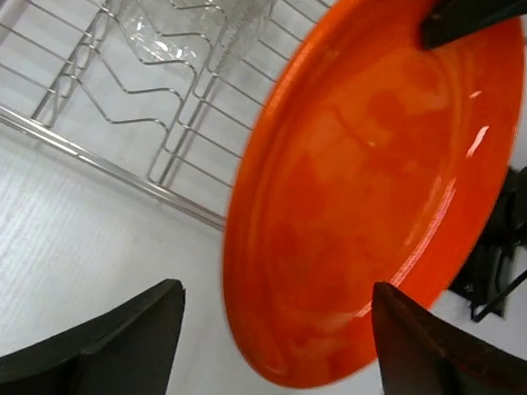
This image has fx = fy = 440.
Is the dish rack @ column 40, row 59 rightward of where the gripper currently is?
no
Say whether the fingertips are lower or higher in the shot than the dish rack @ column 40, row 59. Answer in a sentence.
In the shot, the fingertips appear lower than the dish rack @ column 40, row 59.
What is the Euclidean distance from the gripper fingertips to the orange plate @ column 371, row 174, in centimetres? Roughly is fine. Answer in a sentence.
The straight-line distance between the gripper tips and the orange plate @ column 371, row 174 is 6 centimetres.
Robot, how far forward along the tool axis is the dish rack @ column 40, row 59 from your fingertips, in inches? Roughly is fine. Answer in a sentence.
The forward distance from the fingertips along the gripper's axis to the dish rack @ column 40, row 59 is 11 inches.
